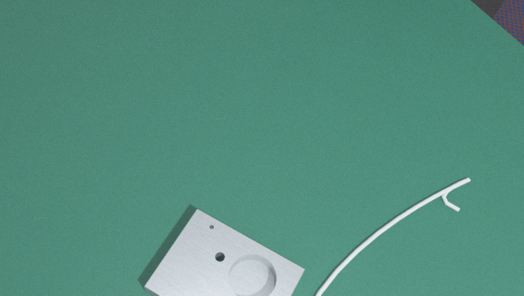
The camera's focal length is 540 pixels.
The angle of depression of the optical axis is 59 degrees.
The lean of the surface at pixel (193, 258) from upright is 90 degrees.
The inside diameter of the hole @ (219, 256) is 0.4 inches.
